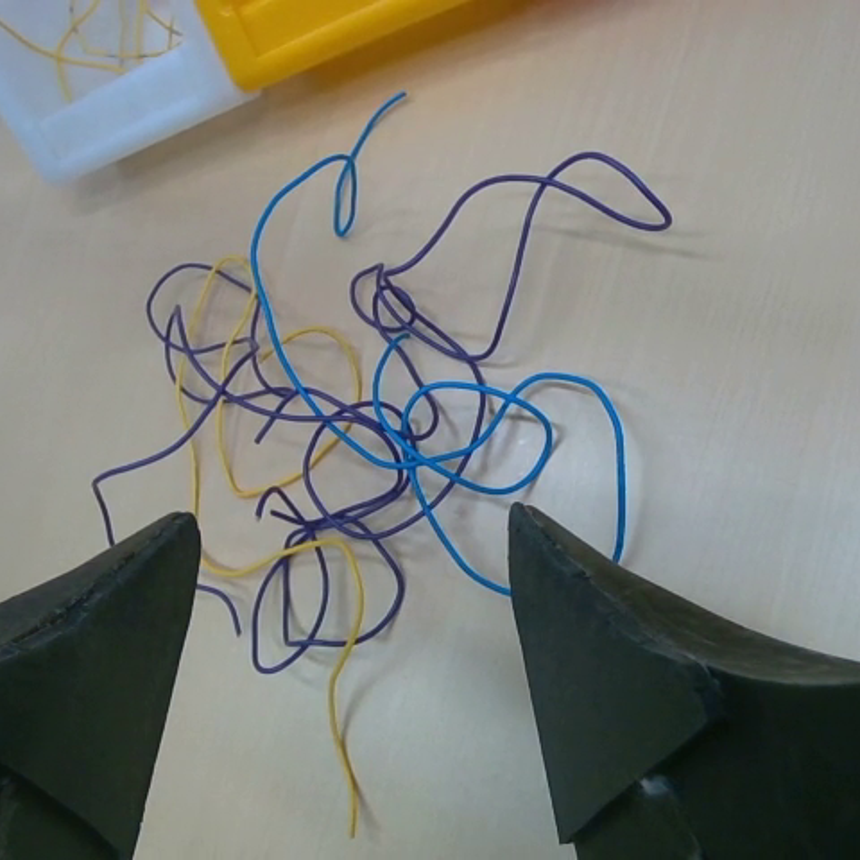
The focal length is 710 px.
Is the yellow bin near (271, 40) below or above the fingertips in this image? above
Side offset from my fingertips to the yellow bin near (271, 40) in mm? left by 33
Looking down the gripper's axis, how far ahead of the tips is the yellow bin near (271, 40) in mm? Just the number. 205
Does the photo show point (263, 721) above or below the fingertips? below
